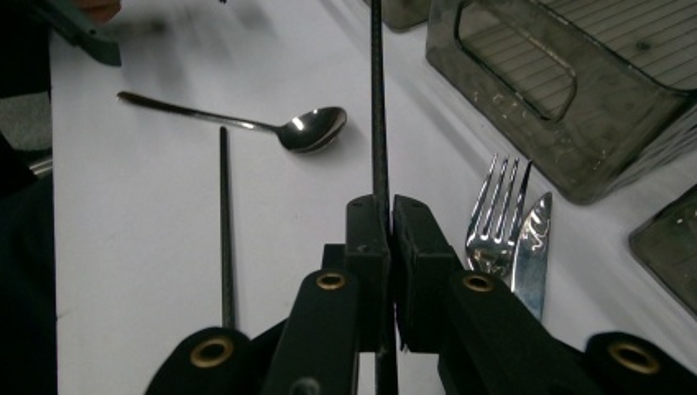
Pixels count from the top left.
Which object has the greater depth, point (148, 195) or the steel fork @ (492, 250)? Point (148, 195) is the more distant one.
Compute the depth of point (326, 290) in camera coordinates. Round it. I'd say 7 centimeters.
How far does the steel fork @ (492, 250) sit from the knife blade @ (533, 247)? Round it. They're about 2 centimeters apart.
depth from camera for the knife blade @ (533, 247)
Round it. It's roughly 17 centimeters from the lens.
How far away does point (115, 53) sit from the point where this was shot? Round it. Depth: 20 centimeters.
